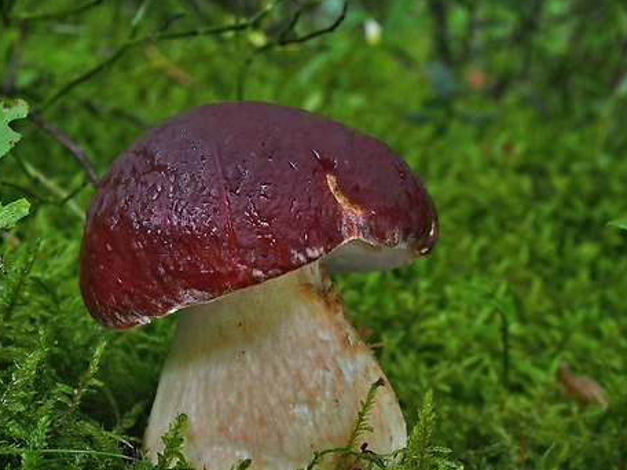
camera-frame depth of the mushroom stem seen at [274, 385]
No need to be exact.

334 mm

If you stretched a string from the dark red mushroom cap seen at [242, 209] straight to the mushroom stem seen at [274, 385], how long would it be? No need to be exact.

62 mm

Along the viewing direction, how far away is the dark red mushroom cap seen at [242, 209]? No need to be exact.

299 mm

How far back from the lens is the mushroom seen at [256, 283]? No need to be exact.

296 mm

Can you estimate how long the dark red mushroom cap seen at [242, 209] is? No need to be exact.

94 mm

